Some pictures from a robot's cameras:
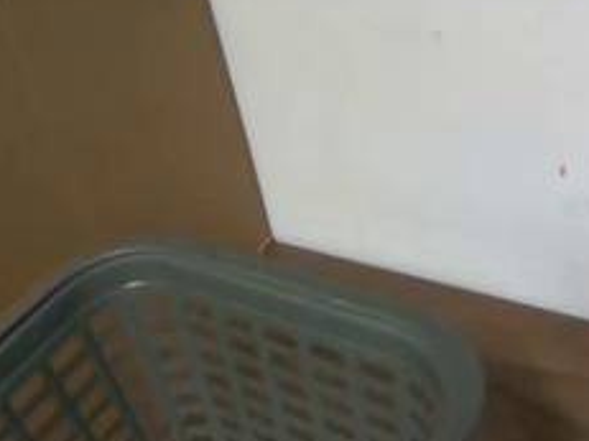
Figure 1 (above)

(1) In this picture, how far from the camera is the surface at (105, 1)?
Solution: Around 71.0 cm
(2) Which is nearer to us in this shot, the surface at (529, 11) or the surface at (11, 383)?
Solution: The surface at (11, 383)
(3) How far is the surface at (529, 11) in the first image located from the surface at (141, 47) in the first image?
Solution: Around 34.1 cm
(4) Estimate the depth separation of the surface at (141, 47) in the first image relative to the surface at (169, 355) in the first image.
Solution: Around 15.4 cm
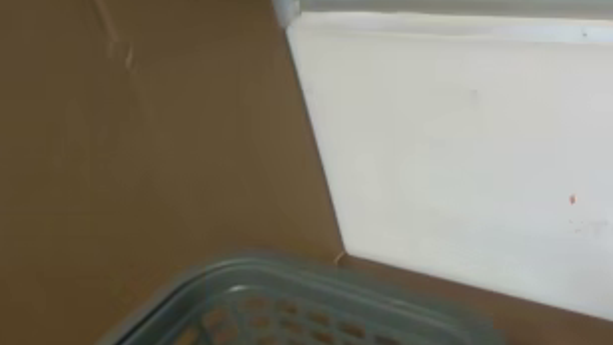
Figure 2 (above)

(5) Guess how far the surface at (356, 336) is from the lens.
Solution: Around 52.6 cm
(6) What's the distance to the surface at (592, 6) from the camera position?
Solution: Around 60.8 cm
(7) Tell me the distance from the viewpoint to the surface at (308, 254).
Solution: Around 91.5 cm
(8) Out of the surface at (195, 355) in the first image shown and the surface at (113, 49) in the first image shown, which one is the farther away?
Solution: The surface at (113, 49) in the first image shown
